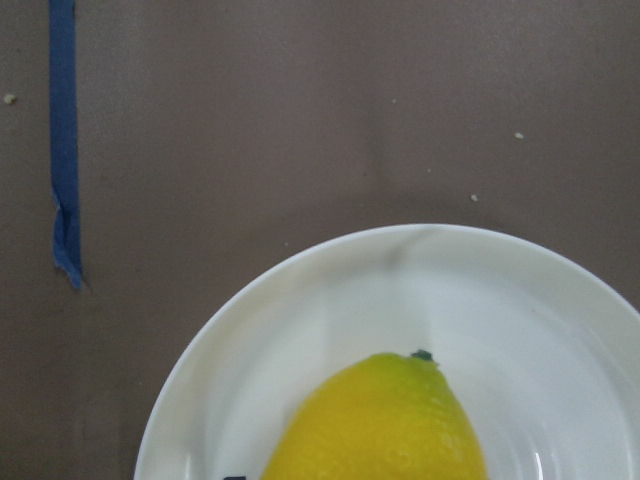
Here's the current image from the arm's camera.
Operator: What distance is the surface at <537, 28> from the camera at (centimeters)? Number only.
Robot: 17.0
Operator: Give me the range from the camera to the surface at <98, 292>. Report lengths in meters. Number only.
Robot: 0.167
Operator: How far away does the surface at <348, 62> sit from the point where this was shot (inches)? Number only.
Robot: 6.6
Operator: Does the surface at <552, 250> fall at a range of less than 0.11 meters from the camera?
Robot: no
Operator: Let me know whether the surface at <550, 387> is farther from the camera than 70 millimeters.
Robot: yes
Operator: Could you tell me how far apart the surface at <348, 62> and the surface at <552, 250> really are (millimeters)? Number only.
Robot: 101
